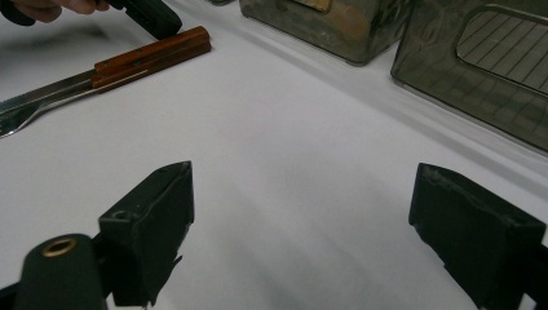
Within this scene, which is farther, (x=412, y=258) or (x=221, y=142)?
(x=221, y=142)

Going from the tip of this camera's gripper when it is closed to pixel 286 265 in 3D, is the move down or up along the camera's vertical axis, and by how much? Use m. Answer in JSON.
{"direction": "down", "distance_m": 0.042}

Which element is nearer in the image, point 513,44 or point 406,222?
point 406,222

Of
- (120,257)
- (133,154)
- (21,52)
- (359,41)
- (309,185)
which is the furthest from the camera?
(21,52)

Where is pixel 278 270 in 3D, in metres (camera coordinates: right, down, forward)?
(0.002, 0.051, 0.123)

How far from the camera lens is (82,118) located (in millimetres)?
200

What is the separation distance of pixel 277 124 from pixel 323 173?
4.7 cm

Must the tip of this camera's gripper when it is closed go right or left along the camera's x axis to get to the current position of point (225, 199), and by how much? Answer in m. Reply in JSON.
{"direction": "left", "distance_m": 0.034}

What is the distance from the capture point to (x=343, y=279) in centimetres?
11.9

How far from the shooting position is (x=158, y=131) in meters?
0.185

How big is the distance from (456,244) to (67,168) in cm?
20.0

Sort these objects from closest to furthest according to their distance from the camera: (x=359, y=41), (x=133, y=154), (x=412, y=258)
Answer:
(x=412, y=258)
(x=133, y=154)
(x=359, y=41)

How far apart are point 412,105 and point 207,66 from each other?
0.158 metres

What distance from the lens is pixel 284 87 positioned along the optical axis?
0.674ft

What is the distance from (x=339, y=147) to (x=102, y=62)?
20.0cm

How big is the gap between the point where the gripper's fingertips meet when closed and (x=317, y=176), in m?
0.044

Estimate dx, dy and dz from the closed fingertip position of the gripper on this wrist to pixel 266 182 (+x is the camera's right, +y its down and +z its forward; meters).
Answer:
(-0.013, 0.008, 0.041)

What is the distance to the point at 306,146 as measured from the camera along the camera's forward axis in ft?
0.550

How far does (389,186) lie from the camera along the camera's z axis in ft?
0.479

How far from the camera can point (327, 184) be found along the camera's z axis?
150 millimetres

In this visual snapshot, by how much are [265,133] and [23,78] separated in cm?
22.4

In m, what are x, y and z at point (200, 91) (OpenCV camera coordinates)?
(-0.054, -0.048, 0.210)

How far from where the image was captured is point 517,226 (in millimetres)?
59

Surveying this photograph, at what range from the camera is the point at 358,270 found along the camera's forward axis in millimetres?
121

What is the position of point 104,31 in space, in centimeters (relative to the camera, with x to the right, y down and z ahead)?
(-17.4, -12.7, 28.6)

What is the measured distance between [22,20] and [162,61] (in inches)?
5.49

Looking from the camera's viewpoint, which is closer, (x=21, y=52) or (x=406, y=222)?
(x=406, y=222)
